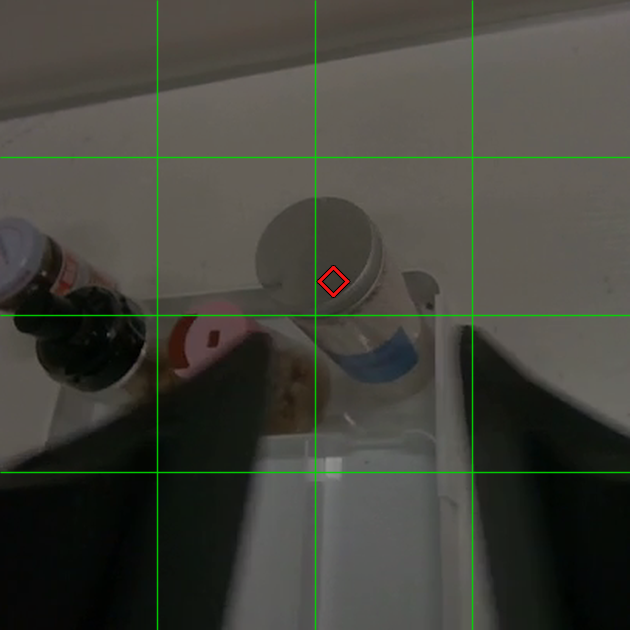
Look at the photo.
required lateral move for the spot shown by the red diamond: Left.
